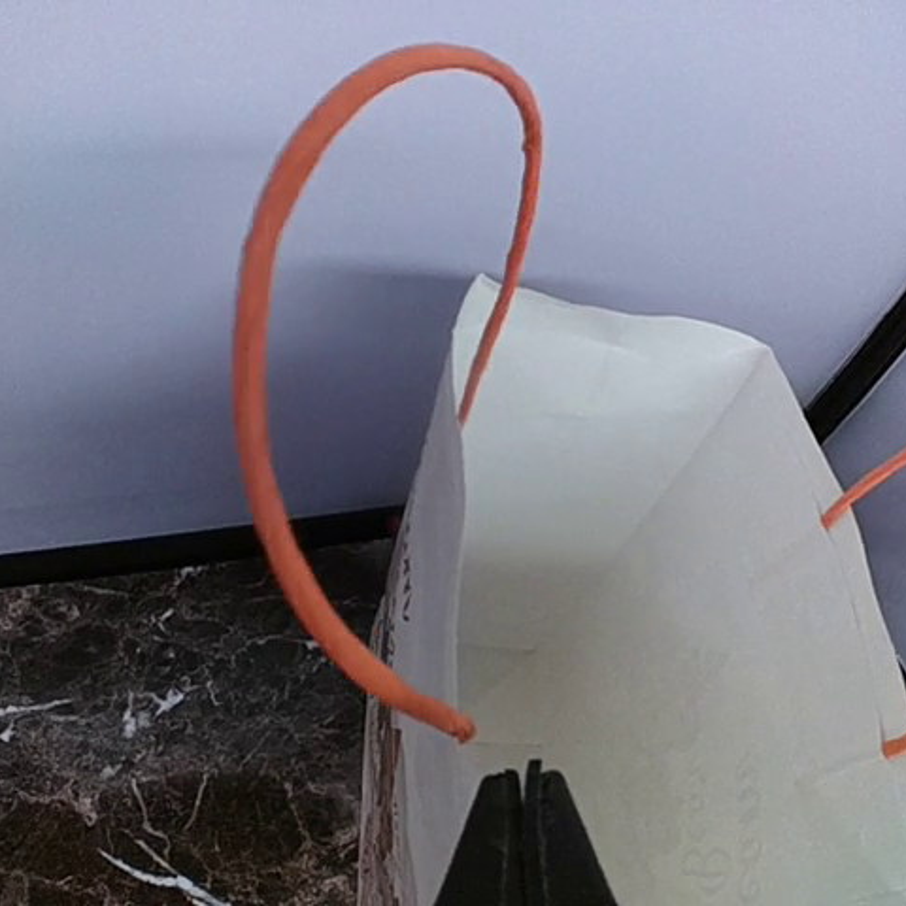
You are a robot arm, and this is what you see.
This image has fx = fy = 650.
how far to the bag near (631, 595) from the fingertips
Give it in millimeters. Number only.
Answer: 221
